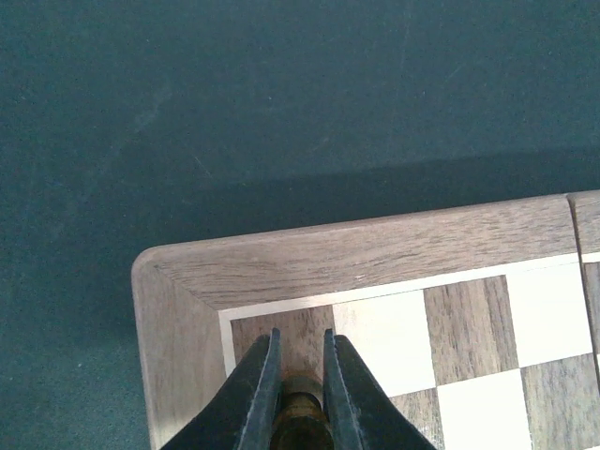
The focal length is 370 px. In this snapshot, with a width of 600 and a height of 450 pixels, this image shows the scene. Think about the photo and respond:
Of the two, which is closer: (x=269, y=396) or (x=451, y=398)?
(x=269, y=396)

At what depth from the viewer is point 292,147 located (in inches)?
5.33

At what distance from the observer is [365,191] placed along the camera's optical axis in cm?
13.9

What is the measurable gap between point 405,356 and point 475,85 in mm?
112

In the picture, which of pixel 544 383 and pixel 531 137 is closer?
pixel 544 383

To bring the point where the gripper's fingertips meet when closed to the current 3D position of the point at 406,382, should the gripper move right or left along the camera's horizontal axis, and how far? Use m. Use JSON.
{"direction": "right", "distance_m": 0.031}

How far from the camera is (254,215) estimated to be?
5.19 inches

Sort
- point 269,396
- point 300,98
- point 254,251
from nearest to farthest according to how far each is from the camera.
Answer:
1. point 269,396
2. point 254,251
3. point 300,98

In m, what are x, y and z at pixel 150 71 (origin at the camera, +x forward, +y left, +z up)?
(0.129, 0.053, 0.055)

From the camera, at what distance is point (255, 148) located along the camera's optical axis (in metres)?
0.13

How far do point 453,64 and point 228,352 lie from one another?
13.8 centimetres

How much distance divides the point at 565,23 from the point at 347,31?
0.326 feet

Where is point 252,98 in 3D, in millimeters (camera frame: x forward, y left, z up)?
(134, 18, 47)

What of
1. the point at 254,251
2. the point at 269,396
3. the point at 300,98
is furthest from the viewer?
the point at 300,98

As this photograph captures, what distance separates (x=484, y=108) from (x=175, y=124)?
121 millimetres

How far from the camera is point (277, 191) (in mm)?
134

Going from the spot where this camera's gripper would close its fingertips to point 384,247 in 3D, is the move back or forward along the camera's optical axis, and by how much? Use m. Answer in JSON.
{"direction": "forward", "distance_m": 0.017}

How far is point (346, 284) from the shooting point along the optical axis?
0.11 m

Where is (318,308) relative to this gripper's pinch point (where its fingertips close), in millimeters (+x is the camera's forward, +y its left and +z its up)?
(13, -4, 9)

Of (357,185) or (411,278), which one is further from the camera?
(357,185)

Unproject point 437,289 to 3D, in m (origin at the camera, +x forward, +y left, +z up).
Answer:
(0.115, -0.043, -0.019)

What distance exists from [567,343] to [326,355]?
9.4cm

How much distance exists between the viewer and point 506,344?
11.8 cm

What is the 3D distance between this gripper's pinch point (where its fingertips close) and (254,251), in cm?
3.2

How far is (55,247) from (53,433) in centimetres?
6.0

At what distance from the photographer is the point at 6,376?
116 millimetres

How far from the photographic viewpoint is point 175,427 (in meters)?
0.10
